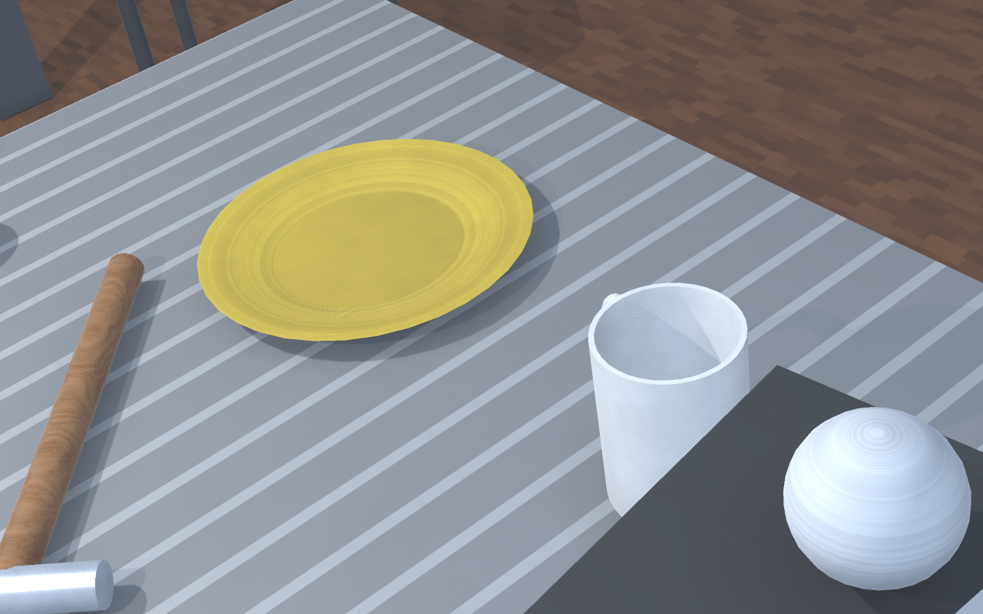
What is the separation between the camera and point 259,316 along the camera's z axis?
3.159ft

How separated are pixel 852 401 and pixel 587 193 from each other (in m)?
0.526

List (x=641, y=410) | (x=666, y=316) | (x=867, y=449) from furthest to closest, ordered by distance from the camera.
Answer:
1. (x=666, y=316)
2. (x=641, y=410)
3. (x=867, y=449)

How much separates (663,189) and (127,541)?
0.439 m

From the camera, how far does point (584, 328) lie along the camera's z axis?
93.2cm

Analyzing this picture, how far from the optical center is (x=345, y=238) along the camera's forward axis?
103.8 centimetres

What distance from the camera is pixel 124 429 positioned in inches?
36.06

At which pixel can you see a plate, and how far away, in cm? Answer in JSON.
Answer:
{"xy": [365, 239], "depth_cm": 103.3}

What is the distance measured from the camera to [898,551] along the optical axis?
43.8cm

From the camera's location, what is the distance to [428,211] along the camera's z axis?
1.050 meters

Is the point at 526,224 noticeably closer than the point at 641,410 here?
No

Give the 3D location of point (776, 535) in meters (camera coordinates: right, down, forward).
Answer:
(0.095, 0.076, 0.495)

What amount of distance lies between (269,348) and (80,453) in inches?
5.44

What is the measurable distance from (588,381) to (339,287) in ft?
0.652

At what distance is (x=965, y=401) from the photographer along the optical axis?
835 millimetres

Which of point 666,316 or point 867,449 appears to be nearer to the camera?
point 867,449

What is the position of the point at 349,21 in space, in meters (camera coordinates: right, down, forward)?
(-0.125, -0.252, 1.308)

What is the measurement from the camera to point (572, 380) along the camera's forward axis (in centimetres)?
89.5
